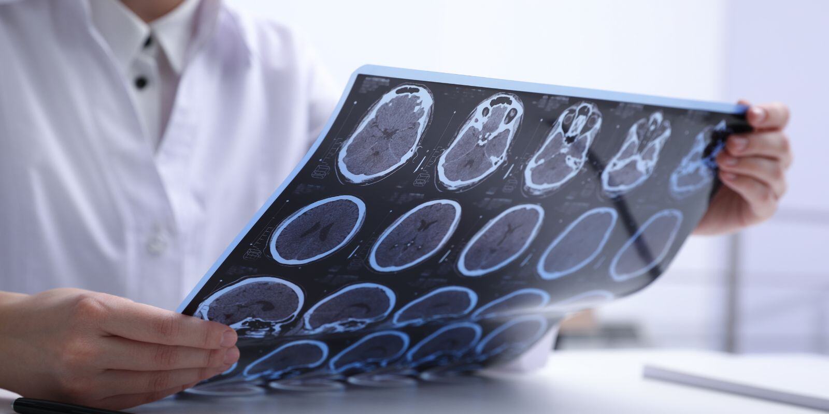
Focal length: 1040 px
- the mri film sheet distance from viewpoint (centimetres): 63
